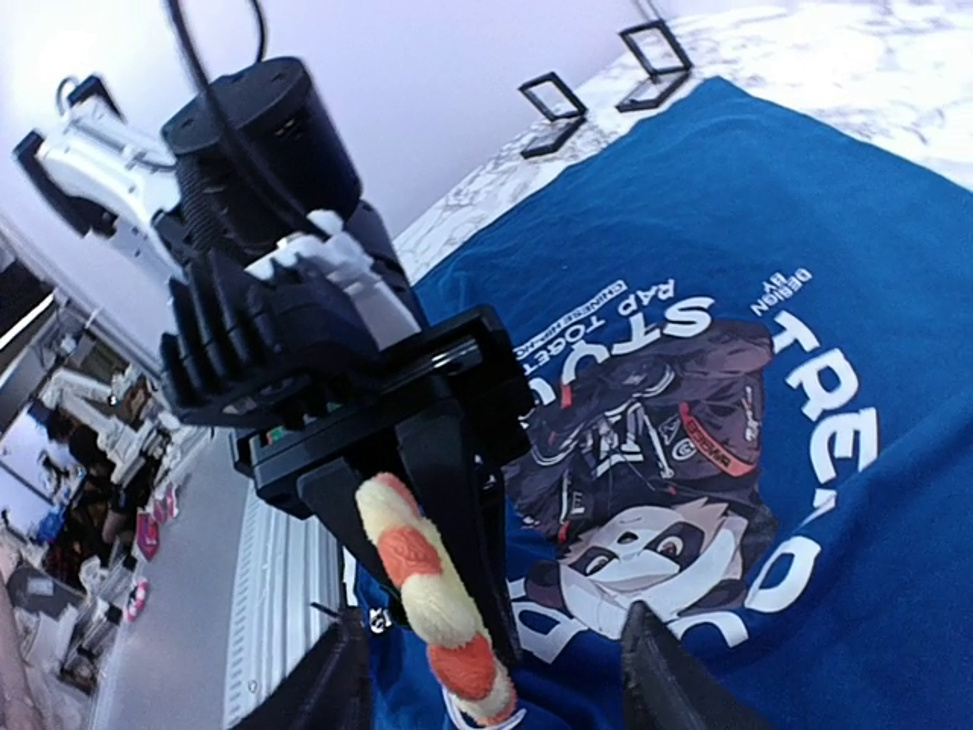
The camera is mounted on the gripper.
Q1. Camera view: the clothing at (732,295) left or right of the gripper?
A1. right

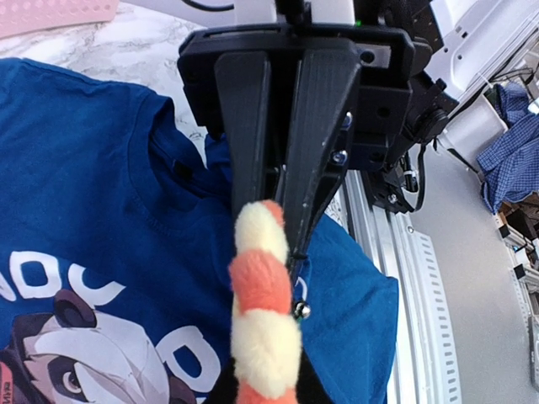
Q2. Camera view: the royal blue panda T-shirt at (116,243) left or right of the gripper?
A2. left

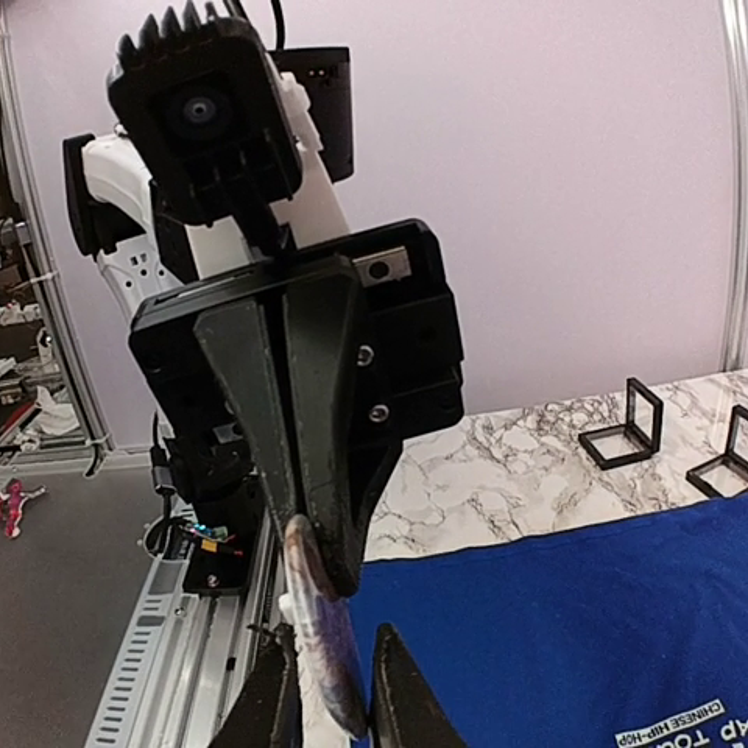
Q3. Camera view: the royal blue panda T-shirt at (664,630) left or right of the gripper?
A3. right

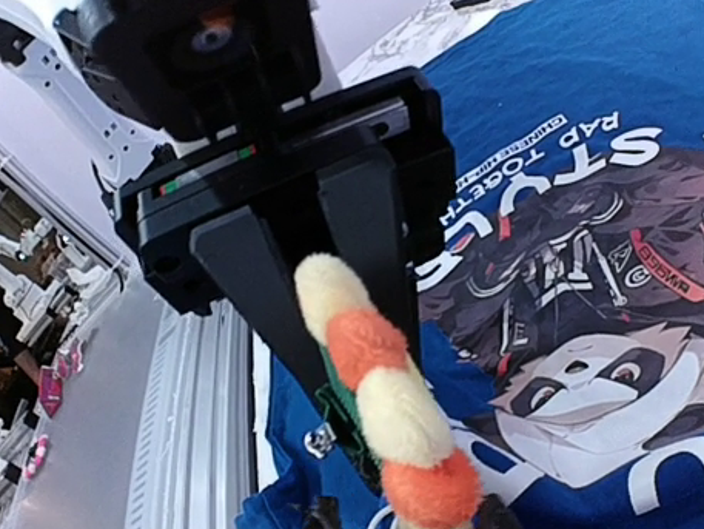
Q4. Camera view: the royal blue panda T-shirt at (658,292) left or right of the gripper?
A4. right

